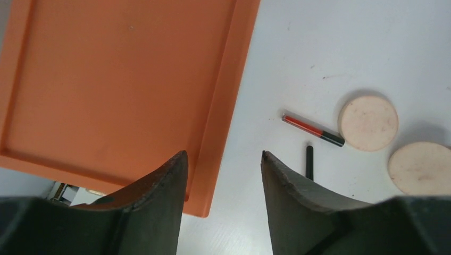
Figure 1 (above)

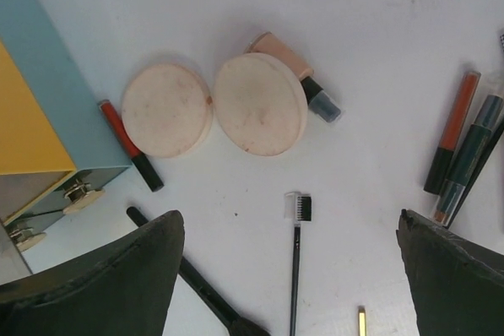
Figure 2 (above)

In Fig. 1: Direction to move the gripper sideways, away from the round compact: left.
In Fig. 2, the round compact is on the left.
